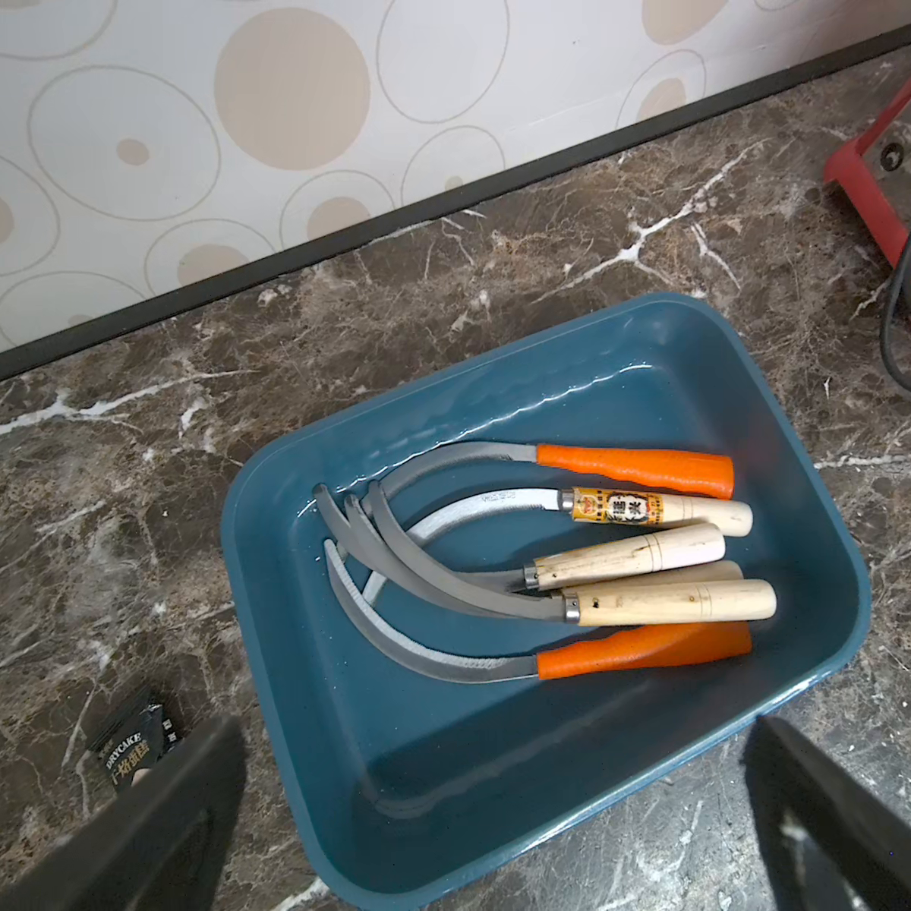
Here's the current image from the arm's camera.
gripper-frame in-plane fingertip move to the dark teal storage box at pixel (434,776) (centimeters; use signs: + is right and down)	[-3.9, 22.9]
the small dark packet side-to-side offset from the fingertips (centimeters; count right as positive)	-22.0
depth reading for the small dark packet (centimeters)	31.0
